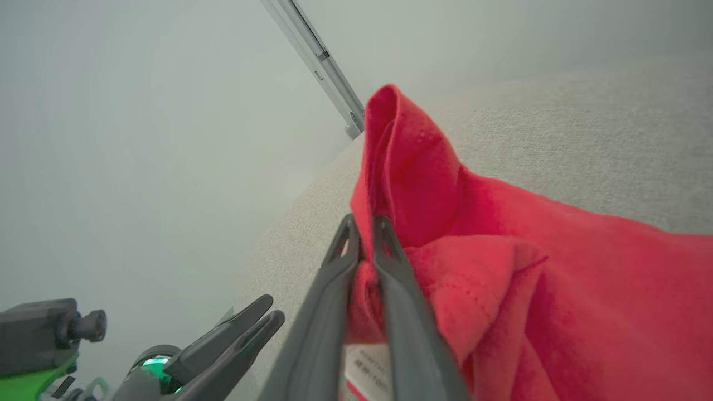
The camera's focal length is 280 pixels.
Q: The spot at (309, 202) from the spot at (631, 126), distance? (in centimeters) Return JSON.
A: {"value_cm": 39.0}
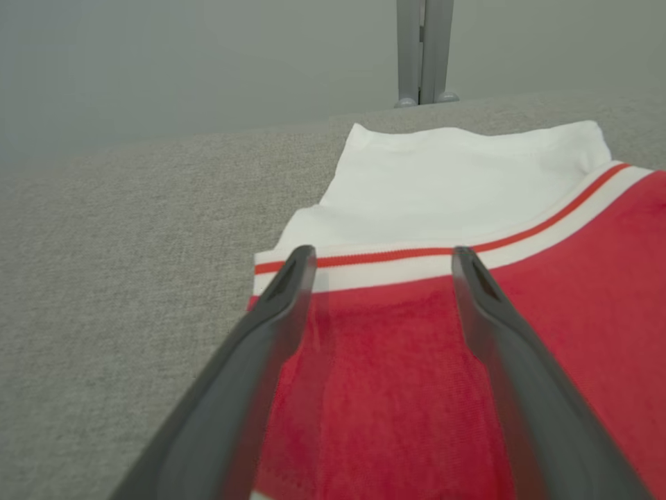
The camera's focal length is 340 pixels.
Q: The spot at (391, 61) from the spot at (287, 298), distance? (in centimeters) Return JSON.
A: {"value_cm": 48.0}
